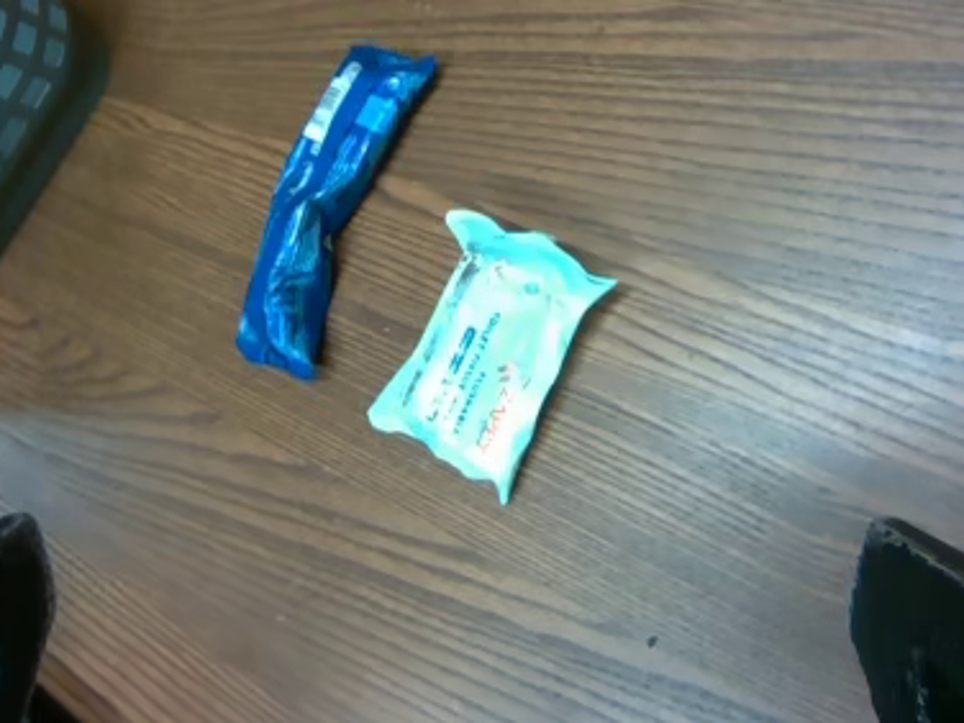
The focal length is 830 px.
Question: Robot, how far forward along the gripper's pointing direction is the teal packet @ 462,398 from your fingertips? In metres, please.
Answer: 0.259 metres

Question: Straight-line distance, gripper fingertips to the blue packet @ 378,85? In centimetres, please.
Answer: 37.5 centimetres

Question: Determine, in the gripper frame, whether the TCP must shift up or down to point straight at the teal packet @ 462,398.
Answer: down

